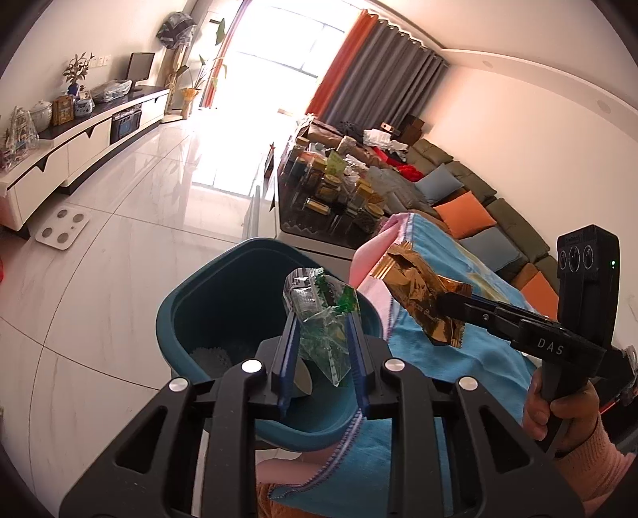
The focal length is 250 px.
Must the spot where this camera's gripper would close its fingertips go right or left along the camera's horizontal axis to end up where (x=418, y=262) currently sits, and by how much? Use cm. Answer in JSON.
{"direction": "right", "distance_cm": 7.3}

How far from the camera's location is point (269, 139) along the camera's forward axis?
2586 mm

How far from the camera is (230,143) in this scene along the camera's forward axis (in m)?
2.112

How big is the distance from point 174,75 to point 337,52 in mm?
2061

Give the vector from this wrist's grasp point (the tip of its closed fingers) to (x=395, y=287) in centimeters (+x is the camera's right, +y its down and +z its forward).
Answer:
(5.3, -1.2, 3.9)

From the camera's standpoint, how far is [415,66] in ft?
8.375

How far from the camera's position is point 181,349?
15.7 centimetres

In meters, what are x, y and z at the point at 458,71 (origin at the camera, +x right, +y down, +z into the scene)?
(1.993, -2.682, 2.368)

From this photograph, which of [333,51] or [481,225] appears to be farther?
[333,51]

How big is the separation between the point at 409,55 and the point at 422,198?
2412 mm

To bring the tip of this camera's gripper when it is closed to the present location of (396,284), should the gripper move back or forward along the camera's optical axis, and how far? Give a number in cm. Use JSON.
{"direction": "forward", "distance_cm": 3.9}

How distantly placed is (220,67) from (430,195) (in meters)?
2.991

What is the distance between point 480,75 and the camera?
6.619 ft

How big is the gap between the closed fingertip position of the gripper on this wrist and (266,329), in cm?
24.3

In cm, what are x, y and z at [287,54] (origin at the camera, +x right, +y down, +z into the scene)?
(-47.6, -278.9, 250.2)

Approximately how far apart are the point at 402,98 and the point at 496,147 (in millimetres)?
1717

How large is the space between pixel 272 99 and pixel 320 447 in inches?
147.22

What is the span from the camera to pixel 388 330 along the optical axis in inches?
8.31

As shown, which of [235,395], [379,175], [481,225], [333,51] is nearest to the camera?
[235,395]

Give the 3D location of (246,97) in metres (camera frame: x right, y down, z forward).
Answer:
(-1.078, -2.257, 2.818)

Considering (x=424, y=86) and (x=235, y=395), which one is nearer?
(x=235, y=395)

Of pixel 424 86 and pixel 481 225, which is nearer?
pixel 481 225

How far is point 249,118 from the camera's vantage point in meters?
3.000

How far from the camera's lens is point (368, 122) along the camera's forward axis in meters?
3.170

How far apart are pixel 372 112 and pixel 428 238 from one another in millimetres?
3413

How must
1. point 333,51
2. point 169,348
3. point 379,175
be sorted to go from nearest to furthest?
point 169,348
point 379,175
point 333,51

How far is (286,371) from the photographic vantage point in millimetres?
77
